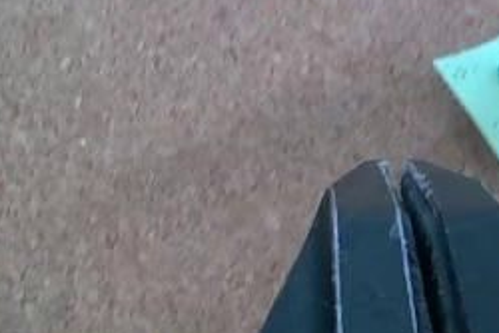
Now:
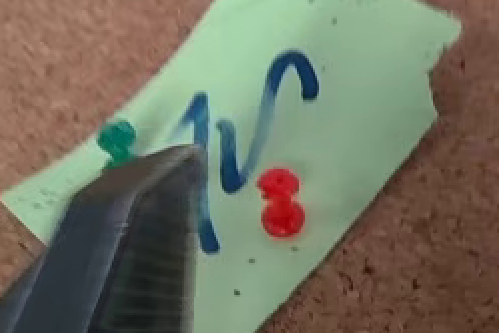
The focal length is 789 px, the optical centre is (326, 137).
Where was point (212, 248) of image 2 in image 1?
out of view
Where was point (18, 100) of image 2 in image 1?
out of view
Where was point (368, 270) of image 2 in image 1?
out of view
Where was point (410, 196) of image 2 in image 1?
out of view
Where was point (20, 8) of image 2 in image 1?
out of view
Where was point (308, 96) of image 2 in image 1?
out of view
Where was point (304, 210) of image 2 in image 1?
out of view
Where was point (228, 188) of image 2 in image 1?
out of view
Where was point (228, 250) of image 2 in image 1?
out of view
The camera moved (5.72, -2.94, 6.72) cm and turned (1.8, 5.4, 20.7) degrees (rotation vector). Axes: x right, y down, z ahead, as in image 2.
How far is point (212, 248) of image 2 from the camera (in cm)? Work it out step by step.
In image 1: out of view, so can't triangulate
Estimated depth ≈ 13.2 cm
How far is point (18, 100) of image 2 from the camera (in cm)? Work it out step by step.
In image 1: out of view, so can't triangulate
Estimated depth ≈ 15.3 cm
